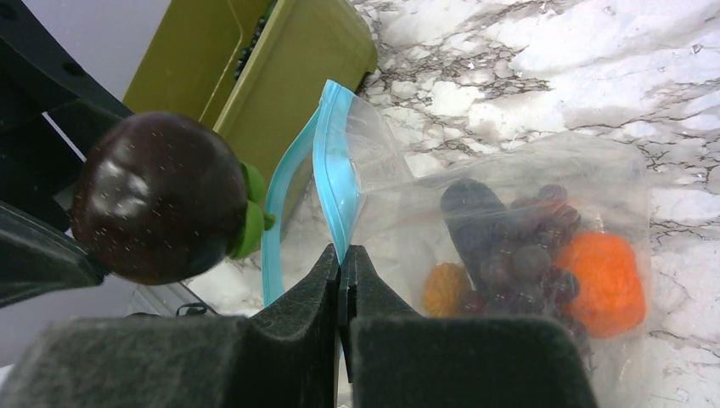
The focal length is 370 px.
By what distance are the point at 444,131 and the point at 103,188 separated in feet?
1.109

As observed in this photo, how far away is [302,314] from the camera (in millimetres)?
80

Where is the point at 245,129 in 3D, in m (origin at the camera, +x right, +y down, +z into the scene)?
(-0.115, -0.076, 0.362)

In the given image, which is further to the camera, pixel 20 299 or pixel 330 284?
pixel 20 299

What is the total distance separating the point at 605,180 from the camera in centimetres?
29.6

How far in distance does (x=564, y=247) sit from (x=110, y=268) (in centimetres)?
29.0

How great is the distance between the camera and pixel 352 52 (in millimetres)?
433

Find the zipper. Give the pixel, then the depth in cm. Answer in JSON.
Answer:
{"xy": [332, 161], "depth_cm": 13.8}

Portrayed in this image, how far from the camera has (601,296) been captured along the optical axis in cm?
25.9

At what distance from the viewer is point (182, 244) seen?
12.1 centimetres

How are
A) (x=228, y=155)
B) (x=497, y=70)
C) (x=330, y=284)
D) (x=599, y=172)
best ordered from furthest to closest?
1. (x=497, y=70)
2. (x=599, y=172)
3. (x=228, y=155)
4. (x=330, y=284)

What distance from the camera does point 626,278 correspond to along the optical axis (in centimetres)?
25.5

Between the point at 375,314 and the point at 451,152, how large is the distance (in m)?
0.328

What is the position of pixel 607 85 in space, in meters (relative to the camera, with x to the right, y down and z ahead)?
(0.212, -0.105, 0.315)

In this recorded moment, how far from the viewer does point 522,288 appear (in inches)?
11.08

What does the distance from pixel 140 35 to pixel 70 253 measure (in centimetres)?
61.7

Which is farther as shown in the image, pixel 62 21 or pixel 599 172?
pixel 62 21

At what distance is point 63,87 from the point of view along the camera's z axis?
0.161 metres
